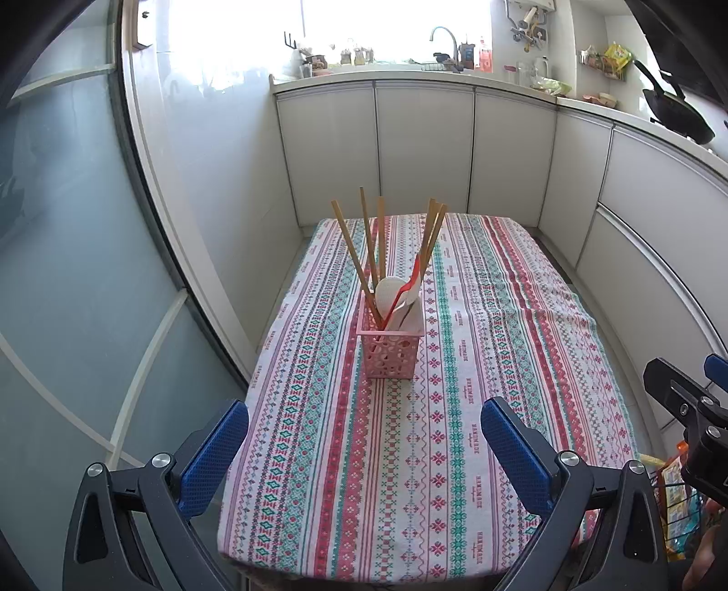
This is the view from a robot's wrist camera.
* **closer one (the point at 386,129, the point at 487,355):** The point at 487,355.
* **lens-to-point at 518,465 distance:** 71 millimeters.
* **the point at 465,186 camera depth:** 1094 millimeters.
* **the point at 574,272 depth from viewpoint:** 953 millimeters.
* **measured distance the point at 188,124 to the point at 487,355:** 771 millimeters.
